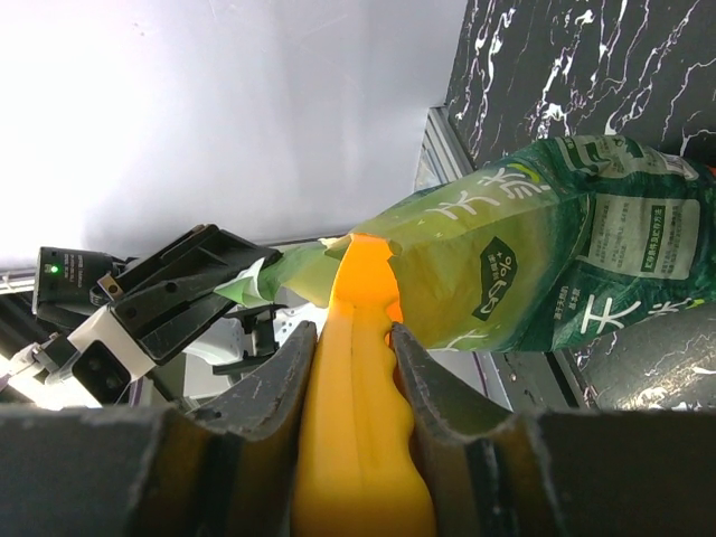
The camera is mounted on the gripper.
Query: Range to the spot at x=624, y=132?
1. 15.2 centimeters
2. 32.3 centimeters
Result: 2.
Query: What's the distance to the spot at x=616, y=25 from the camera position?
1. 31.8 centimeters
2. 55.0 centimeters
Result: 1.
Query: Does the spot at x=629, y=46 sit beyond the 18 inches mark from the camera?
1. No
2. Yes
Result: 1.
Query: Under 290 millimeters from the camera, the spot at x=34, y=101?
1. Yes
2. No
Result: 2.
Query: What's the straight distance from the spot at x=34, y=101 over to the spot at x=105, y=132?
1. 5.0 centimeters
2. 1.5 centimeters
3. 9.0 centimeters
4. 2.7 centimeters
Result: 3.
